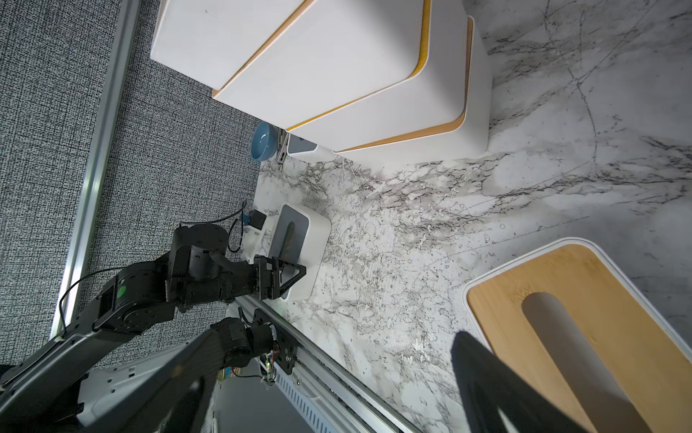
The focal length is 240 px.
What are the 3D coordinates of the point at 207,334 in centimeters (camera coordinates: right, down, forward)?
(-4.9, 4.4, 9.1)

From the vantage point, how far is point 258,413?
1.988ft

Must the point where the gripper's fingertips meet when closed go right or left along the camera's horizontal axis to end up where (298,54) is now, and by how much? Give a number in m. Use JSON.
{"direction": "left", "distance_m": 0.031}

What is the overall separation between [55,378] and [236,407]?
1.590 ft

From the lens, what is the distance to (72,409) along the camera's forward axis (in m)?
0.374

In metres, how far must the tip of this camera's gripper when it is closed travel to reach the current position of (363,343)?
0.371

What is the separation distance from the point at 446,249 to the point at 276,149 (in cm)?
57.4

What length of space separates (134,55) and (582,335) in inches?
38.62

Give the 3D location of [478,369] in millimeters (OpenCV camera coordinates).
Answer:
(46, 49, 79)

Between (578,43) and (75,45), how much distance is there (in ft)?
3.119

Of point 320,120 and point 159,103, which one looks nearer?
point 320,120

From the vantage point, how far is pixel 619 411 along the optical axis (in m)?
0.184

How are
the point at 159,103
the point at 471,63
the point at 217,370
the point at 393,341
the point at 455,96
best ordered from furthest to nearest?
the point at 159,103 > the point at 393,341 > the point at 471,63 > the point at 455,96 > the point at 217,370

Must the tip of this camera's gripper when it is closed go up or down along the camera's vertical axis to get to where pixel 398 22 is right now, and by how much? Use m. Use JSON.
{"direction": "up", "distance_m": 0.175}

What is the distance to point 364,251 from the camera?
0.451 metres

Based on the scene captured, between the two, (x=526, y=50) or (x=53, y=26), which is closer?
(x=526, y=50)

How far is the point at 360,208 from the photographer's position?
475 millimetres

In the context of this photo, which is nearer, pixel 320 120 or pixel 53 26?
pixel 320 120

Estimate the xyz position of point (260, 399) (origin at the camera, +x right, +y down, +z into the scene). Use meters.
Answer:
(-0.193, 0.444, 0.608)

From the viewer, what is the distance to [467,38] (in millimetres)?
268

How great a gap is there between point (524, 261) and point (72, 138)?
2.961 ft

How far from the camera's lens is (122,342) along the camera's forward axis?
0.330m

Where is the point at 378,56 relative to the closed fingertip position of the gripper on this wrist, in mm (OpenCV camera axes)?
(31, -158, 86)

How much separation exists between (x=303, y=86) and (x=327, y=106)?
1.49 inches

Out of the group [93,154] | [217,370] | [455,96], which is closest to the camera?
[217,370]

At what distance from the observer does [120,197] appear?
2.114ft

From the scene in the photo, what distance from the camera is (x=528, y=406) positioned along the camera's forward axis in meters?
0.060
